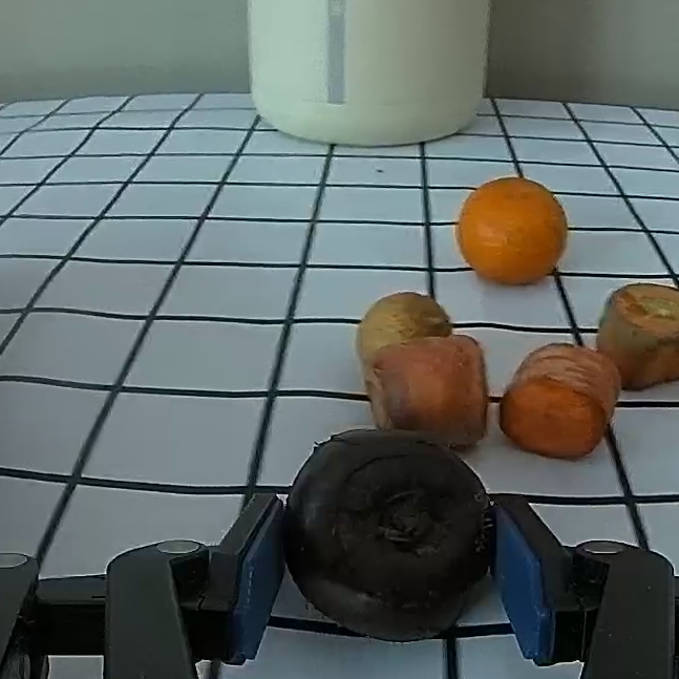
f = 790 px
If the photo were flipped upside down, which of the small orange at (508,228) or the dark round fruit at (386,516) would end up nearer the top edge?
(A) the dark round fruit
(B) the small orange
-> A
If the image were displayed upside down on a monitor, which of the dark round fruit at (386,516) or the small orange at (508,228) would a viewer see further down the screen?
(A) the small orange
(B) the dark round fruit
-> A
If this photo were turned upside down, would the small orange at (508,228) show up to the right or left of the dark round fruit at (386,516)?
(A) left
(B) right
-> A
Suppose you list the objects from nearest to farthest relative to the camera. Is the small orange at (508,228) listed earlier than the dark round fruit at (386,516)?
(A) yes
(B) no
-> B
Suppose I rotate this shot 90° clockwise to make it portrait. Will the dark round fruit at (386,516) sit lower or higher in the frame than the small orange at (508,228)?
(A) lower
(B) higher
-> B
